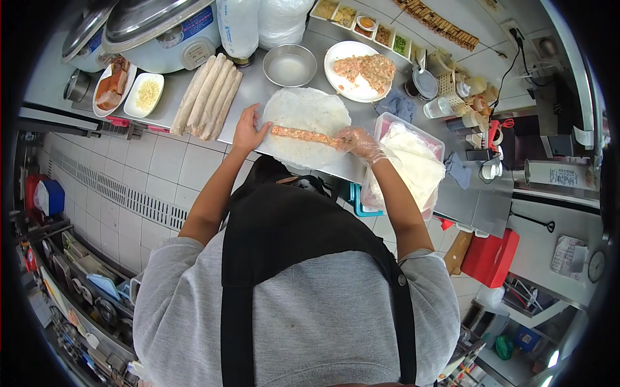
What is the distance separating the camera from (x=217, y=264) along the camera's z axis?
18.3cm

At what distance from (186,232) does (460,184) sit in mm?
949

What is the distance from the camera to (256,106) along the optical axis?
0.471 m

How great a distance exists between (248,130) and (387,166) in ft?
1.163

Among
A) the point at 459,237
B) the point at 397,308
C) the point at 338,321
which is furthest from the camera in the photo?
the point at 459,237

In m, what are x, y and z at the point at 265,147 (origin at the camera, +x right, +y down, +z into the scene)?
(-0.133, -0.127, 0.529)

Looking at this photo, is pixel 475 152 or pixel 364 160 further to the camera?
pixel 475 152

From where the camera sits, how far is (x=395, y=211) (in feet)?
1.324

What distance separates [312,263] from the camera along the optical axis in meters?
0.219

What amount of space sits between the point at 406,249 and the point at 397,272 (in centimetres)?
15.1

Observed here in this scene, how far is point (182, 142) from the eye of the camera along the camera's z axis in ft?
3.735

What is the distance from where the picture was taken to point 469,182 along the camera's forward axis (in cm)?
69.5

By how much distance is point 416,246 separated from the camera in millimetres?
344

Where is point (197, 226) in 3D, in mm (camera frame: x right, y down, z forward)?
(-213, 60, 314)

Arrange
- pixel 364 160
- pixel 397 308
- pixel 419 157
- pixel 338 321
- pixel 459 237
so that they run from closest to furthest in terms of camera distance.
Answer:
pixel 338 321 < pixel 397 308 < pixel 364 160 < pixel 419 157 < pixel 459 237

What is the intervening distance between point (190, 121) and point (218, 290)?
1.396ft

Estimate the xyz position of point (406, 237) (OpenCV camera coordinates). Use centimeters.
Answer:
(19.1, 9.0, 37.4)

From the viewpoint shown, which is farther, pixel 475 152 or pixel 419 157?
pixel 475 152

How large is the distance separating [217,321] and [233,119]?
512 mm

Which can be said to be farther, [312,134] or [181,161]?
[181,161]

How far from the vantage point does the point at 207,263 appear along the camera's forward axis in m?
0.180

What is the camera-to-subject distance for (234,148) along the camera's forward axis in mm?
464

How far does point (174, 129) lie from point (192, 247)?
1.167ft
